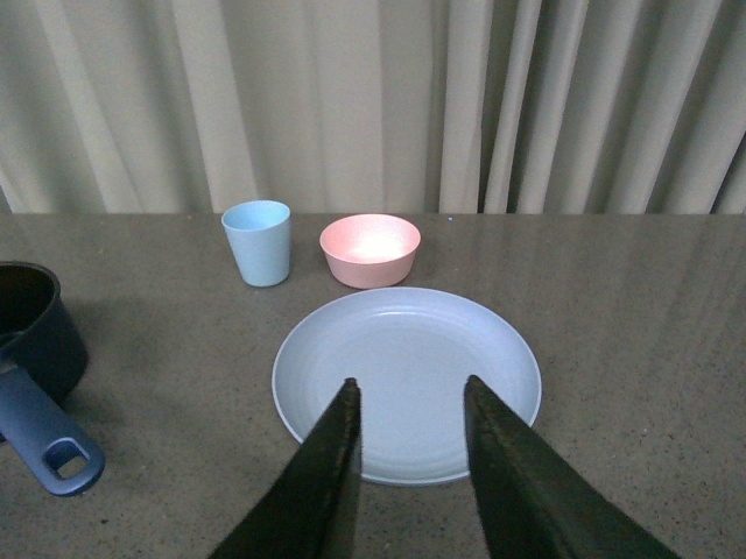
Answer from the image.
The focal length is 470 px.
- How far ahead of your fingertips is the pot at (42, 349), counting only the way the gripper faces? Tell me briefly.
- 0.222 m in the pointing direction.
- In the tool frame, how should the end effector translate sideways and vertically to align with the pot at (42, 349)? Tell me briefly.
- Move 0.279 m left and 0.164 m down.
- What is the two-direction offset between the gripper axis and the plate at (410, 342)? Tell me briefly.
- Go 0.027 m right and 0.202 m down.
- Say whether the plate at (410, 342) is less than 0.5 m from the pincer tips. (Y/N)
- Y
